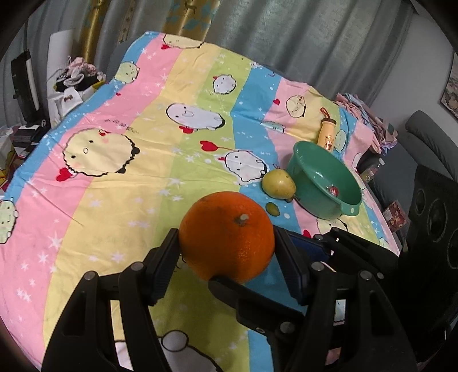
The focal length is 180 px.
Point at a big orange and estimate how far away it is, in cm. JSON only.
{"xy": [226, 231], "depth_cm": 9.4}
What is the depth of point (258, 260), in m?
0.094
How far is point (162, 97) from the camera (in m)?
0.468
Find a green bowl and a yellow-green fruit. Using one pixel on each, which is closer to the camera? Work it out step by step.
Green bowl: pixel (314, 169), depth ≈ 44.8 cm
Yellow-green fruit: pixel (279, 185), depth ≈ 30.6 cm
Compare the depths: 30.6 < 44.8
Closer to the camera: yellow-green fruit
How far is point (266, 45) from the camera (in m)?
0.743
